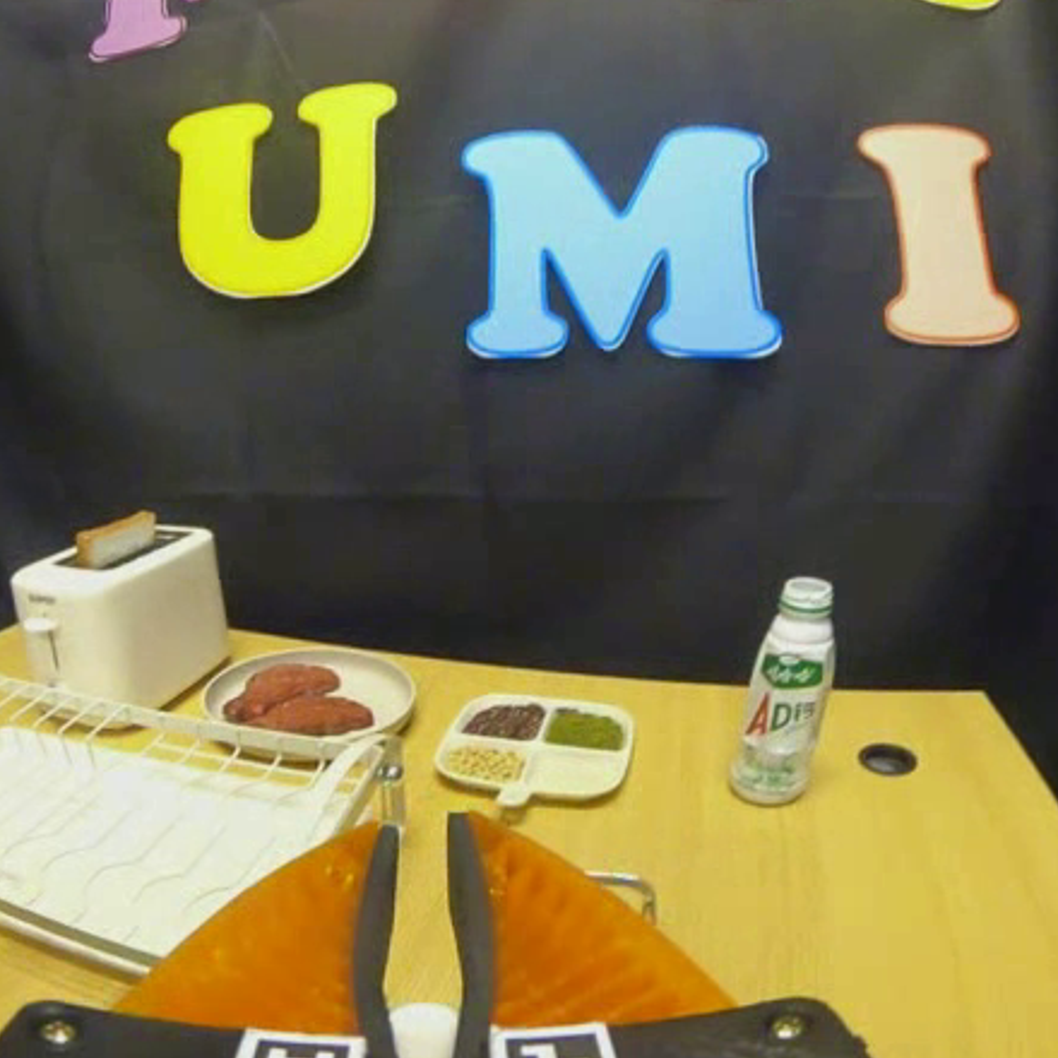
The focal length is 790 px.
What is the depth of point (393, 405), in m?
0.880
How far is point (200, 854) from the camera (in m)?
0.472
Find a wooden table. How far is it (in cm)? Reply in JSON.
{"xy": [941, 941], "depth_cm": 33.6}
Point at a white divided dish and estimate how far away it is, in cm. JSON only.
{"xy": [537, 746], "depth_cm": 62.4}
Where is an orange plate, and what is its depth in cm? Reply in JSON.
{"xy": [280, 953], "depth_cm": 9.0}
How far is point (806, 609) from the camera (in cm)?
49.8
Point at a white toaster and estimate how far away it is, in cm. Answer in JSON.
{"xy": [119, 611], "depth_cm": 63.9}
